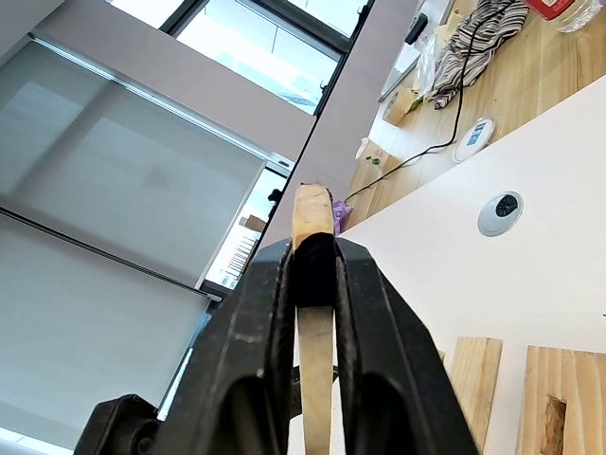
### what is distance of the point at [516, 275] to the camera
28.5 cm.

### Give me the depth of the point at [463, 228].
38.7 cm.

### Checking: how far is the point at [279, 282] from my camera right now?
7.0 cm.

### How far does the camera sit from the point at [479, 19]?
58.9 cm.

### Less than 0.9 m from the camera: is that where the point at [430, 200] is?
Yes.

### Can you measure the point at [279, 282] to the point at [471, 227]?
37.4 cm.

